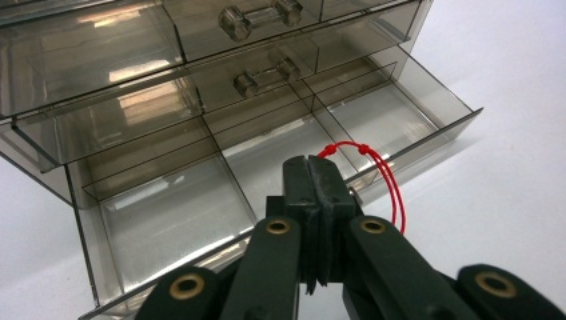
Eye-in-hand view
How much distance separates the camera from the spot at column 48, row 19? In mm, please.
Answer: 93 mm.
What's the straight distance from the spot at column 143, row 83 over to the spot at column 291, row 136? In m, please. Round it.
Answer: 0.10 m.
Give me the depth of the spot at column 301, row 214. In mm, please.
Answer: 75 mm.
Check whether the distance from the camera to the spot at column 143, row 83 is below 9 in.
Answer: Yes.
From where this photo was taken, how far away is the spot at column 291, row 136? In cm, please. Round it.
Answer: 20 cm.
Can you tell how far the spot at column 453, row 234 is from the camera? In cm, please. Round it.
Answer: 16 cm.
